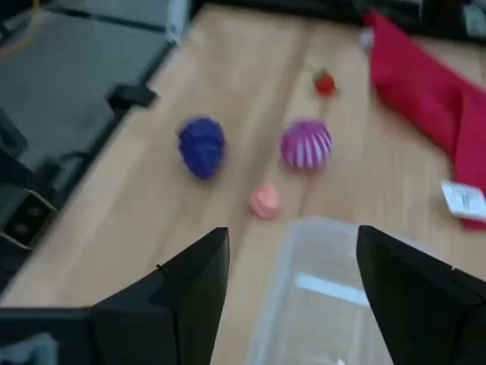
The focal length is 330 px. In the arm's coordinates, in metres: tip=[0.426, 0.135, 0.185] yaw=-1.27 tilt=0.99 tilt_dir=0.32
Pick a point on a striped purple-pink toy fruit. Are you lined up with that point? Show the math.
Striped purple-pink toy fruit: pixel (305, 137)
Where the gripper would land if it went straight down: (278, 344)
Gap right in the picture ~ 0.029 m
Gap up in the picture ~ 0.178 m
Picture right, in the arm's axes = (cos(yaw), sin(yaw)) = (cos(-1.27), sin(-1.27)) = (0.296, -0.955)
Picture up, in the arm's axes = (-sin(yaw), cos(yaw)) = (0.955, 0.296)
Move = gap right * picture right + gap up * picture up = 0.029 * (0.296, -0.955) + 0.178 * (0.955, 0.296) = (0.179, 0.025) m
New position = tip + move = (0.426, 0.135) + (0.179, 0.025) = (0.605, 0.160) m
Distance to move = sqrt(0.179**2 + 0.025**2) = 0.181 m
Lined up (within 0.02 m)? 0.181 >= 0.02, so no
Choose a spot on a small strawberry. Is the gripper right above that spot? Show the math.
Small strawberry: pixel (323, 81)
Where the gripper would land if it went straight down: (278, 344)
Gap right in the picture ~ 0.063 m
Gap up in the picture ~ 0.293 m
Picture right, in the arm's axes = (cos(yaw), sin(yaw)) = (cos(-1.27), sin(-1.27)) = (0.296, -0.955)
Picture up, in the arm's axes = (-sin(yaw), cos(yaw)) = (0.955, 0.296)
Move = gap right * picture right + gap up * picture up = 0.063 * (0.296, -0.955) + 0.293 * (0.955, 0.296) = (0.298, 0.027) m
New position = tip + move = (0.426, 0.135) + (0.298, 0.027) = (0.724, 0.162) m
Distance to move = sqrt(0.298**2 + 0.027**2) = 0.299 m
Lined up (within 0.02 m)? 0.299 >= 0.02, so no
